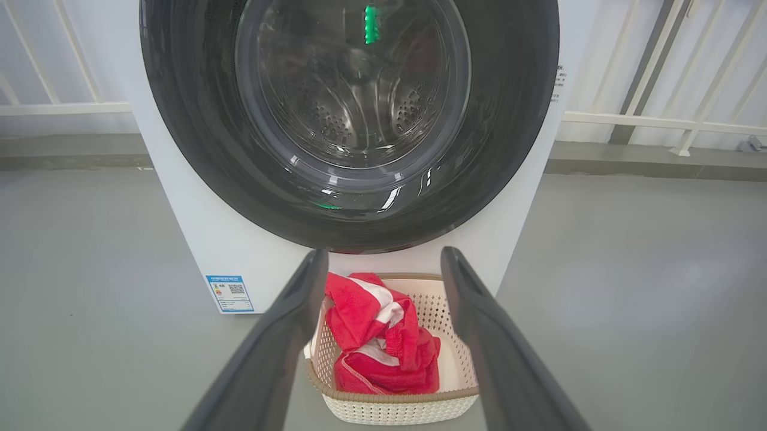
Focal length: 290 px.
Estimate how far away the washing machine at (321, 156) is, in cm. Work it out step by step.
Actual span ≈ 61.2 cm
Endpoints: (151, 156), (547, 156)
Span in the image = 547 - 151 = 396 px
Distance = focal length × actual span / span in the image = 290 × 61.2 / 396 = 44.8 cm
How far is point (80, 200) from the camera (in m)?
1.037
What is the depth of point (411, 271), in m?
0.590
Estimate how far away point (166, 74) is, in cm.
33.4
